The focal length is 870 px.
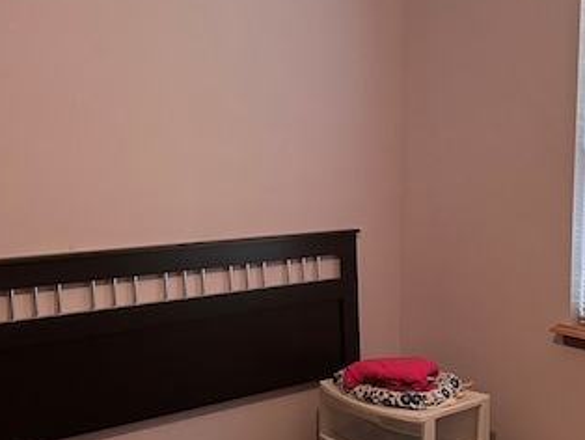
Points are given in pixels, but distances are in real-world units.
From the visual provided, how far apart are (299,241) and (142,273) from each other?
625 millimetres

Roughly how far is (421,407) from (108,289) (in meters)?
1.09

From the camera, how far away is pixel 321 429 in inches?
127

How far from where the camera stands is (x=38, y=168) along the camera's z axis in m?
2.73

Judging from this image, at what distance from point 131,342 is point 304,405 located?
0.81 metres

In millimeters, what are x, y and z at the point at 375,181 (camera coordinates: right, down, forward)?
(336, -154, 3510)

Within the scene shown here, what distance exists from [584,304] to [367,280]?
910mm

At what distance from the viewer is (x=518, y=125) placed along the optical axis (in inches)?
121

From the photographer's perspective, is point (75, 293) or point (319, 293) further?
point (319, 293)

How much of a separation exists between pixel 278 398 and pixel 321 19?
1.43m

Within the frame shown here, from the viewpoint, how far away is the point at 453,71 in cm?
332

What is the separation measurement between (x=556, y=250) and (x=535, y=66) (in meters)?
0.66

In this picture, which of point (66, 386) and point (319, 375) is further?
point (319, 375)

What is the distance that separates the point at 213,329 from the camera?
307cm

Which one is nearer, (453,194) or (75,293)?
(75,293)

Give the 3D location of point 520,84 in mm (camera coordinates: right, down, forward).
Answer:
(817, -486, 3069)

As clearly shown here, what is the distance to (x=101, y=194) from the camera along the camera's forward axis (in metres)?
2.85

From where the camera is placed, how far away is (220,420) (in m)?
3.17

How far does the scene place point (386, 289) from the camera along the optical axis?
11.8ft

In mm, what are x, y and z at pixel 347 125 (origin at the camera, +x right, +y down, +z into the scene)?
(216, -366, 3402)

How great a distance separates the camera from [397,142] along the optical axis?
356 centimetres
